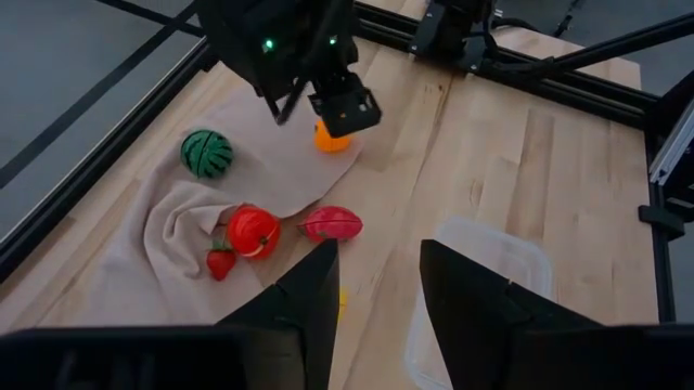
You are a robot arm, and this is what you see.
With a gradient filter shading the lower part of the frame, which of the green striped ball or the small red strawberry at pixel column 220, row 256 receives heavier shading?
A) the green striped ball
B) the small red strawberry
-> B)
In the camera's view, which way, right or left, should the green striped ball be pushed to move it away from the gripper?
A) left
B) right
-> A)
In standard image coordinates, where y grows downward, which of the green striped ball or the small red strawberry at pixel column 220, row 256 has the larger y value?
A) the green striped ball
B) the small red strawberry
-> B)
